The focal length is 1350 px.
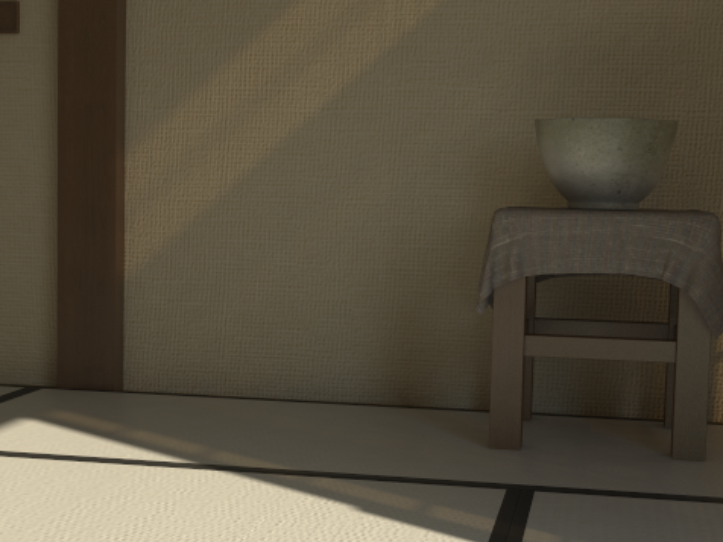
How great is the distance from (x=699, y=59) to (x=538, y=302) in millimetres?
816

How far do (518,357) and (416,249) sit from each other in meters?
0.77

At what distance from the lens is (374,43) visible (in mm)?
3975

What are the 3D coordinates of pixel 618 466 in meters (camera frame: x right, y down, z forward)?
(0.60, 0.46, 3.14)

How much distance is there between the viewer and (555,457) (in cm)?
323

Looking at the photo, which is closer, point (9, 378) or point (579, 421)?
point (579, 421)

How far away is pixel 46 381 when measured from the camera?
4229 millimetres

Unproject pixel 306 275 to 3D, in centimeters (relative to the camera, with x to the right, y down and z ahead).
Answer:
(-17, 1, 405)

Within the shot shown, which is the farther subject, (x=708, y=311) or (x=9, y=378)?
(x=9, y=378)

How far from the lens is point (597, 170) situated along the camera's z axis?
3337 mm

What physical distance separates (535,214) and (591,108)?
73cm

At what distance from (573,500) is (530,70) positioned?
5.02ft

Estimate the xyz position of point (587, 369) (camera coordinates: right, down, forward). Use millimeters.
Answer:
(653, 287, 3918)

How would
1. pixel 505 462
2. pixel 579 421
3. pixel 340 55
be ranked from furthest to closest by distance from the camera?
pixel 340 55, pixel 579 421, pixel 505 462

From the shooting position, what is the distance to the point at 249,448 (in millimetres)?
3245

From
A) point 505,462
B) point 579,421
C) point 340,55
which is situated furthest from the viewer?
point 340,55

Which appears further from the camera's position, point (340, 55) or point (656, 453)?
point (340, 55)

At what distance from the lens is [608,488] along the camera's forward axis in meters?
2.91

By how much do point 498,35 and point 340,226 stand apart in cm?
72

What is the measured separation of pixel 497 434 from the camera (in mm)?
3318

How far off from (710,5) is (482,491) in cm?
169

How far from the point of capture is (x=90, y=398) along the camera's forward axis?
12.9ft

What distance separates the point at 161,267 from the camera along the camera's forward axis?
4.13 meters
